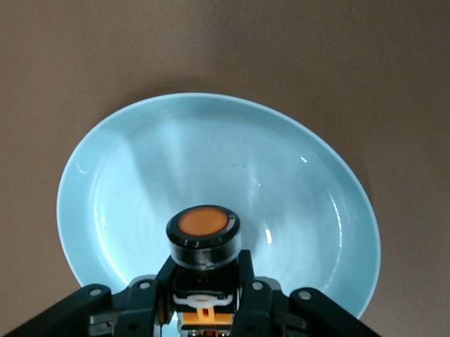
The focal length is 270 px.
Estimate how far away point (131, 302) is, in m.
0.105
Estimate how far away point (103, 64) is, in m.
0.146
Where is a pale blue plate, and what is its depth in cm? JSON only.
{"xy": [171, 154], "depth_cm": 14.9}
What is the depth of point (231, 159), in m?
0.145
